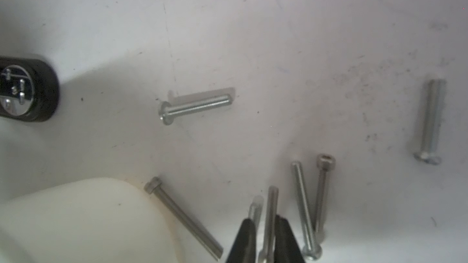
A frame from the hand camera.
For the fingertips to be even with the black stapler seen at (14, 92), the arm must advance 2.2 in.
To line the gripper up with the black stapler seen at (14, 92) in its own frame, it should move 5.8 in to the left and 1.5 in up.
